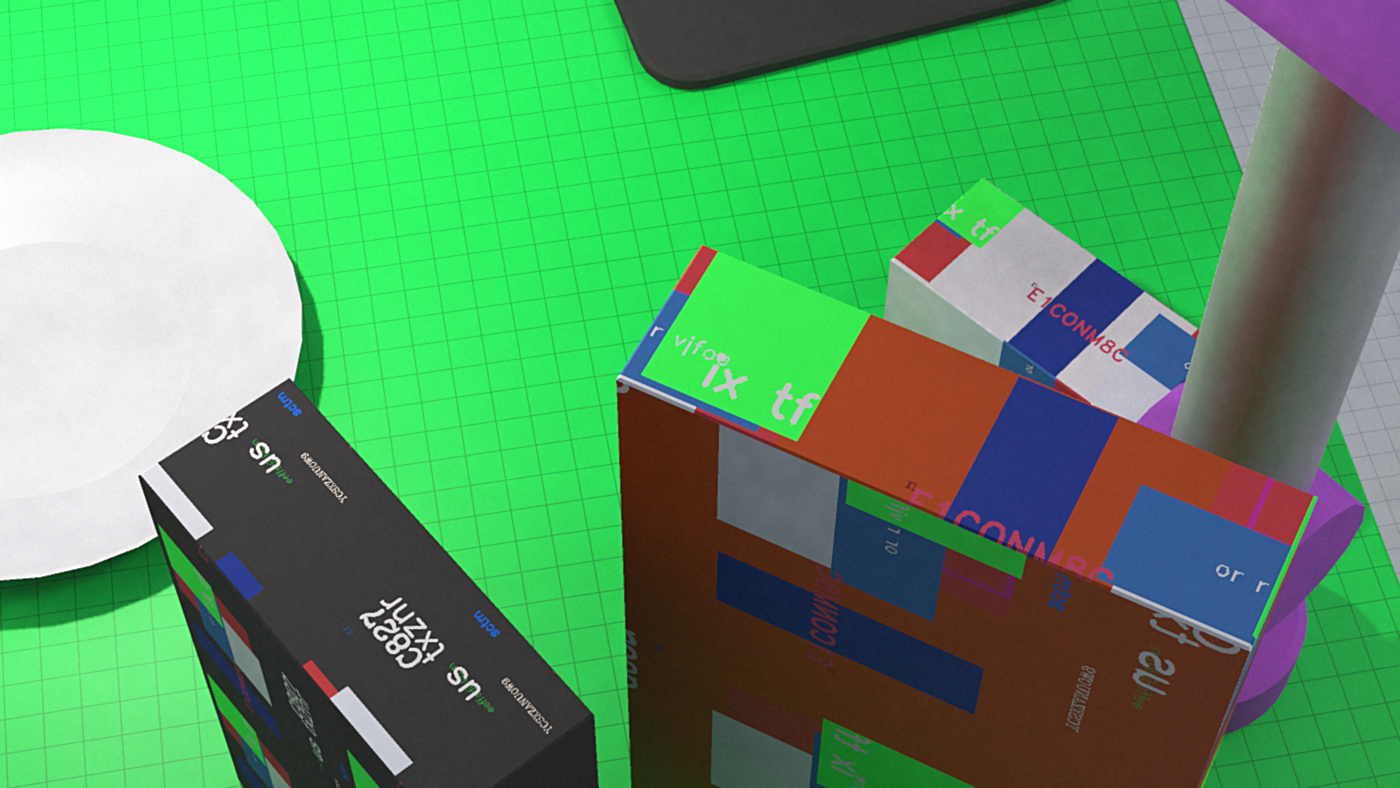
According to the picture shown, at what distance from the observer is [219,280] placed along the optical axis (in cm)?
112.5

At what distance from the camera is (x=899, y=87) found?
120.2 centimetres

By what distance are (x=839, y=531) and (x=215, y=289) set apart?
17.78 inches

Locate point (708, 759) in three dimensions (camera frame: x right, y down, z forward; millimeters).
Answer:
(3, 131, 929)

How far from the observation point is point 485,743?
766 mm

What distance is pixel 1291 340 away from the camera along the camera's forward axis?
0.817 meters

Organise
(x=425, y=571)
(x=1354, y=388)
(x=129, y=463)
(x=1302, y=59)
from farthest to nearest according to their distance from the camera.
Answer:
(x=1354, y=388) → (x=129, y=463) → (x=425, y=571) → (x=1302, y=59)

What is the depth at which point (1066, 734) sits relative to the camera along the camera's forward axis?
2.588ft

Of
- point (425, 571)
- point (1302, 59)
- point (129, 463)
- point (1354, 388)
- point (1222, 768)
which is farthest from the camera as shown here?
point (1354, 388)

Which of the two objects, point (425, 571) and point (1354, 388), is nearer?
point (425, 571)

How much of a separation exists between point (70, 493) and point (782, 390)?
17.02 inches

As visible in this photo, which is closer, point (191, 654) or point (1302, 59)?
point (1302, 59)

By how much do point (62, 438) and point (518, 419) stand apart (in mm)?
191

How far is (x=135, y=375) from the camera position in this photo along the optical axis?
110.5cm

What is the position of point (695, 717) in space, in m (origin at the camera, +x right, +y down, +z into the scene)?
(-0.002, 0.113, 0.906)

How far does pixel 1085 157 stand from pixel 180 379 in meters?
0.418

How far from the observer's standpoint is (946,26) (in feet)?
3.996

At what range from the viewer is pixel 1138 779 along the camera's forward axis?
0.789 metres

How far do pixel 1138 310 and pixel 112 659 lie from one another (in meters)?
0.437

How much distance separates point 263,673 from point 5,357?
1.099 feet

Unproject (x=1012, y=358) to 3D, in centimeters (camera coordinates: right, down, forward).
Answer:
(12.6, -1.4, 104.6)

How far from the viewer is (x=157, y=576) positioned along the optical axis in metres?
1.056

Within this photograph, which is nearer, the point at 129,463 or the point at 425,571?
the point at 425,571
